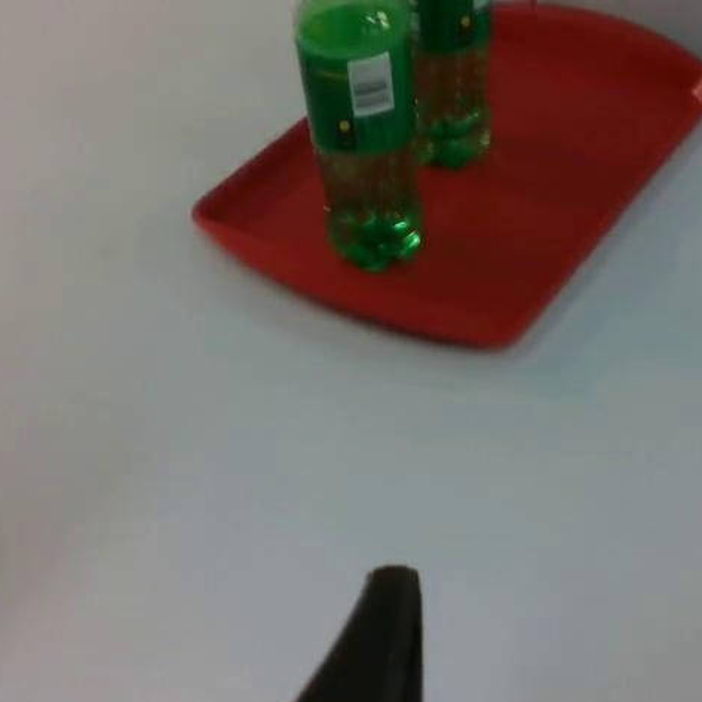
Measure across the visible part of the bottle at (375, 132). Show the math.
Physical size ≈ 6.0 cm
Endpoints: (311, 137), (415, 130)
Size in pixels = √((415 − 311)² + (137 − 130)²) = 104 px
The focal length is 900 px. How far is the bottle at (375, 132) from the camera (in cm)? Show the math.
Distance from the camera = focal length × physical size ÷ size in pixels = 900 × 6.0 ÷ 104 = 51.9 cm
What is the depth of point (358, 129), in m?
0.505
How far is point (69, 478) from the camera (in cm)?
49.5
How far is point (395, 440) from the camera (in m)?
0.497
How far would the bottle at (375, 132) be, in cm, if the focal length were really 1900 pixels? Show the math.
Distance from the camera = focal length × physical size ÷ size in pixels = 1900 × 6.0 ÷ 104 = 109.6 cm
